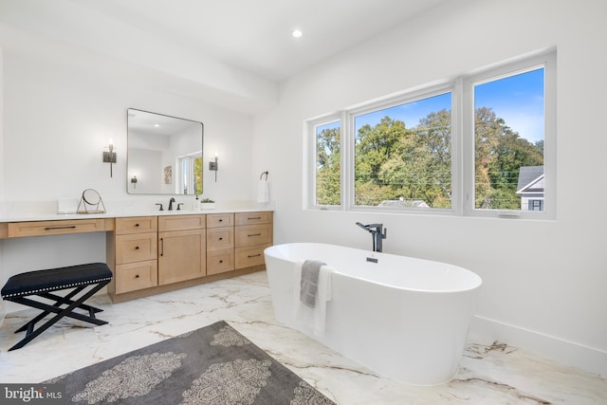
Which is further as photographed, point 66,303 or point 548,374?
point 66,303

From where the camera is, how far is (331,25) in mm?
2748

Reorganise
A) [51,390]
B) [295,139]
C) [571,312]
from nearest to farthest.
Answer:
[51,390] → [571,312] → [295,139]

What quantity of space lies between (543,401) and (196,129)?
4202mm

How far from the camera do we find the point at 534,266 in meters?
2.00

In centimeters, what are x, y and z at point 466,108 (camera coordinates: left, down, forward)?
(-140, -81, 244)

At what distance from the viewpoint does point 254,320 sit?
2.49 m

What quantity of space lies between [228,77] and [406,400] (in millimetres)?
3596

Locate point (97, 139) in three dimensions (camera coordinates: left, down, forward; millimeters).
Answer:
(2275, -690, 3121)

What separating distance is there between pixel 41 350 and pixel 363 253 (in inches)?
101

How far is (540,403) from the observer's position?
4.90 ft

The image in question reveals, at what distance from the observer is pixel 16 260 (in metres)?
2.67

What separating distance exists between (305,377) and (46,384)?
4.89 feet

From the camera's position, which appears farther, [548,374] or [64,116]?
[64,116]

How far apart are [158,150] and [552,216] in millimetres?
3979

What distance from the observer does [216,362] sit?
1.86 meters

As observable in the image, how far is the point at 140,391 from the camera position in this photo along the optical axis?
5.16ft

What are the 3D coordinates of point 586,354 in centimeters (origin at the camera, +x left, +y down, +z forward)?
(-179, 96, 179)

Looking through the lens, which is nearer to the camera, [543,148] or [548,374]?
[548,374]

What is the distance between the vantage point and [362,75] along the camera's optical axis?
3.03m

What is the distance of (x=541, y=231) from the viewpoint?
6.47ft

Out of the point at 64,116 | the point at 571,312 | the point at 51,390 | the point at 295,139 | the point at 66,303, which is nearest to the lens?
the point at 51,390

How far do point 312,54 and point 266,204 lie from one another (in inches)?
84.6
